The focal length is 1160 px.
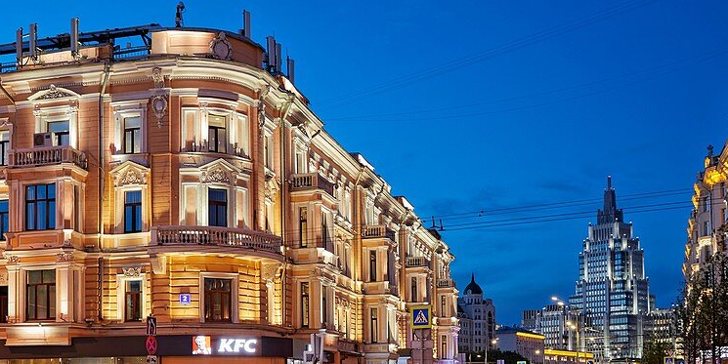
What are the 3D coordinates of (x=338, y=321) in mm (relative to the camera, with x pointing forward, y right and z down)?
(64689, -1423, 7802)

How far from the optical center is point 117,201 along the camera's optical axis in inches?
1900

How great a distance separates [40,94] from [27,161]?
316cm

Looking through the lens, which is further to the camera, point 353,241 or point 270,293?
point 353,241

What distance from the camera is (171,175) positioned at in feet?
155

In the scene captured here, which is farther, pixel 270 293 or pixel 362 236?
pixel 362 236

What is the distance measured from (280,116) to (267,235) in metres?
7.20

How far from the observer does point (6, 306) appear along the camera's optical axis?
4860 cm

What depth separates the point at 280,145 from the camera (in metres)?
53.6

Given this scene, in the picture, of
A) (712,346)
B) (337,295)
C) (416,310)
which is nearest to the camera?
(416,310)

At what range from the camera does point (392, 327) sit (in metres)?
76.1

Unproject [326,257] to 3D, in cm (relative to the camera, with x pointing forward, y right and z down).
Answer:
(5635, -181, 366)

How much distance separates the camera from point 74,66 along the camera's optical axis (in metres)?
48.7

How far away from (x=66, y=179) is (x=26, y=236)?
3.00 m

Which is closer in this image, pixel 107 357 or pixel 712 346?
pixel 107 357

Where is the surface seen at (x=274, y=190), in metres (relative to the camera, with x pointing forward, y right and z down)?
(52.01, -4.05, 0.40)

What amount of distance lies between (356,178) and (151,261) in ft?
91.0

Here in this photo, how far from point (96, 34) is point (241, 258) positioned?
492 inches

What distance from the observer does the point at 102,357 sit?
1868 inches

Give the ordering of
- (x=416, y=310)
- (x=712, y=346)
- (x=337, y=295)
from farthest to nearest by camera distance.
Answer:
(x=712, y=346)
(x=337, y=295)
(x=416, y=310)

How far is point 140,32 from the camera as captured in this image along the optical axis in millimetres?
50201

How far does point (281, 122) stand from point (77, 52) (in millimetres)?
9975

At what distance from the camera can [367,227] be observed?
239 ft
